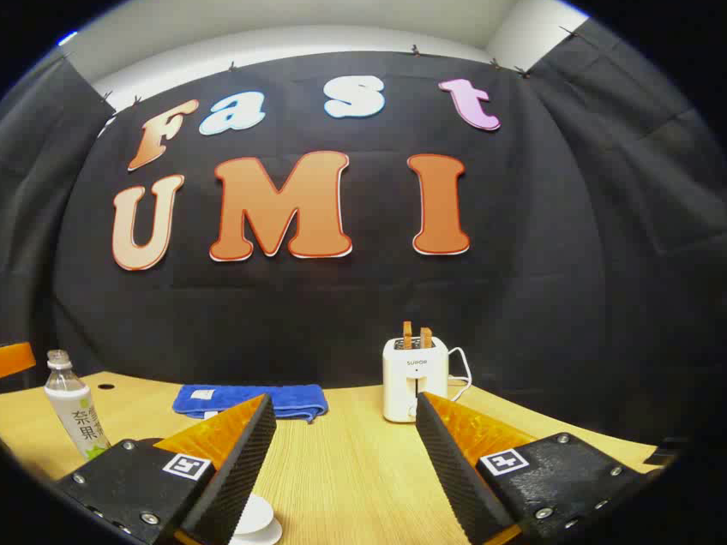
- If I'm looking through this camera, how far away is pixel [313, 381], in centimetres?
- about 73.3 cm
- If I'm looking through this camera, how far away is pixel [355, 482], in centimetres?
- about 26.9 cm
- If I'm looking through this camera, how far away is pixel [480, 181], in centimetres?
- about 78.3 cm
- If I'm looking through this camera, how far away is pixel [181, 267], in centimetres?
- about 68.0 cm
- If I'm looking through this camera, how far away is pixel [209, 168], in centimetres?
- about 70.4 cm
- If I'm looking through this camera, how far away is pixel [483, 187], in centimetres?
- about 78.3 cm
